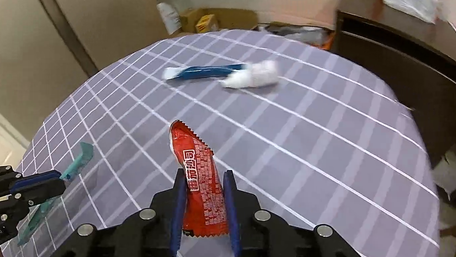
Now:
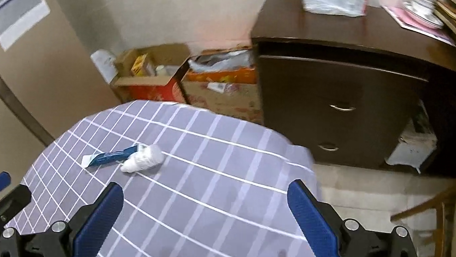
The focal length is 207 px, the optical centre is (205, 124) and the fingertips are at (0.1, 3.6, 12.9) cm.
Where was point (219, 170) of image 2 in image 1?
[344, 102]
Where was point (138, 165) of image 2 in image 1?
[252, 78]
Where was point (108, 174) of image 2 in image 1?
[199, 89]
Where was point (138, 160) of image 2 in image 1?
[255, 72]
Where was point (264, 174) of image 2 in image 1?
[385, 115]
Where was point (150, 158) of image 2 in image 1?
[272, 72]
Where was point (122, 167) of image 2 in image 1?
[225, 81]
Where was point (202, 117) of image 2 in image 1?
[317, 53]
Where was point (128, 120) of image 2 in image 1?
[225, 43]
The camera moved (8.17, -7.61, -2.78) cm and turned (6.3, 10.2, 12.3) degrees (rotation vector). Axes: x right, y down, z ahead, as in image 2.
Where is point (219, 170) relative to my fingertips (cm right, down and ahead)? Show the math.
Match in image 1: (344, 102)
Lens distortion: too large to triangulate
Depth ~ 21.8 cm
Right of the camera = (x - centre x) * depth / focal length = (219 - 205) * 21.8 / 207 = 1.5 cm
Down from the camera = (y - centre y) * depth / focal length = (170 - 124) * 21.8 / 207 = 4.8 cm
From the fingertips = (right, down, depth) - fingertips = (1.5, 4.8, 21.8) - (0.1, 3.6, 12.9) = (1.4, 1.2, 8.9) cm
If I closed now, would that point be between the fingertips? no
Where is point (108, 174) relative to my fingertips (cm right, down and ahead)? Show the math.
Match in image 1: (199, 89)
Lens distortion: too large to triangulate
Depth ~ 25.6 cm
Right of the camera ~ -13.3 cm
Down from the camera ~ 6.8 cm
From the fingertips = (right, down, depth) - fingertips = (-13.3, 6.8, 25.6) - (0.1, 3.6, 12.9) = (-13.4, 3.2, 12.7) cm
If I closed now, would that point be between the fingertips? no
